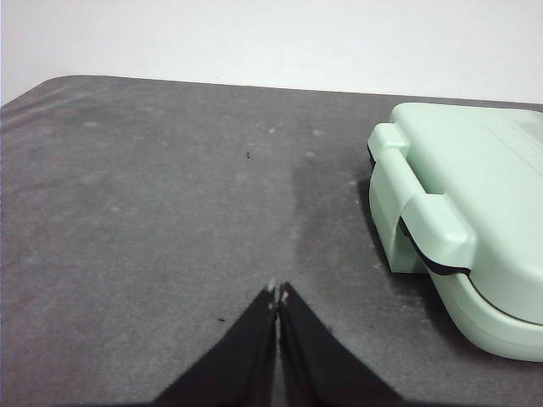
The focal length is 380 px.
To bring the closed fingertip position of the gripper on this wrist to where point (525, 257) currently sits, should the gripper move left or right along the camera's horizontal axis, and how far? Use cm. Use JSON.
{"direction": "right", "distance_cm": 12.4}

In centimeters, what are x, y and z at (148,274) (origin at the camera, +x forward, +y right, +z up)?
(28.5, -9.5, -5.2)

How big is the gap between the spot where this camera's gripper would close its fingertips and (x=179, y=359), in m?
0.137

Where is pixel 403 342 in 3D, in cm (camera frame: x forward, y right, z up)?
(25.0, 8.1, -9.0)

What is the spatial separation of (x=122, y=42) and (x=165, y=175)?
358 mm

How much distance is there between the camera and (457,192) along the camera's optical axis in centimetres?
24.7

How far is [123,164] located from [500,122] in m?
0.375

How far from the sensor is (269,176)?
41.7cm

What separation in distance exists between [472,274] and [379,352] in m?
0.075

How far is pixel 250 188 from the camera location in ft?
1.294

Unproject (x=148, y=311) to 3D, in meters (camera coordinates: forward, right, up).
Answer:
(0.257, -0.086, -0.072)

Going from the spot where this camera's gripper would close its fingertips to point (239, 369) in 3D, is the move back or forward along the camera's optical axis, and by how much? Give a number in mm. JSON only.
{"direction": "back", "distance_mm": 48}

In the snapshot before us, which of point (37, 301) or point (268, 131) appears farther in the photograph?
point (268, 131)

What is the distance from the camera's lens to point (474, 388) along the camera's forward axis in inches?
8.90

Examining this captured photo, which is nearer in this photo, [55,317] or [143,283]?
[55,317]

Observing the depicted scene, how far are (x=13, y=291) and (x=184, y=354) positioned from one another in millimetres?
131

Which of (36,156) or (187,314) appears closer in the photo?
(187,314)

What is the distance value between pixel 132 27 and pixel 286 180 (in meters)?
0.413

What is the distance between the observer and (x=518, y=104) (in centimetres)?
69.1

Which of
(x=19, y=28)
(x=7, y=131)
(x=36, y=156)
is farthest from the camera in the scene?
(x=19, y=28)

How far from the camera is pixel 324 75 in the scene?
683 millimetres

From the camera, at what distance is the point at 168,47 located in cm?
64.4

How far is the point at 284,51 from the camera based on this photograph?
657 mm

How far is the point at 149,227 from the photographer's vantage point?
33.0cm

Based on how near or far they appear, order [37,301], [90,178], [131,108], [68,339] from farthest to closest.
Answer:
1. [131,108]
2. [90,178]
3. [37,301]
4. [68,339]

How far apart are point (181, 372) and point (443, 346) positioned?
0.538ft

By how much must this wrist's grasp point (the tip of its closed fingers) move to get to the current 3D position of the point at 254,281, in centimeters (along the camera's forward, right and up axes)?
(16.3, -1.9, -2.8)
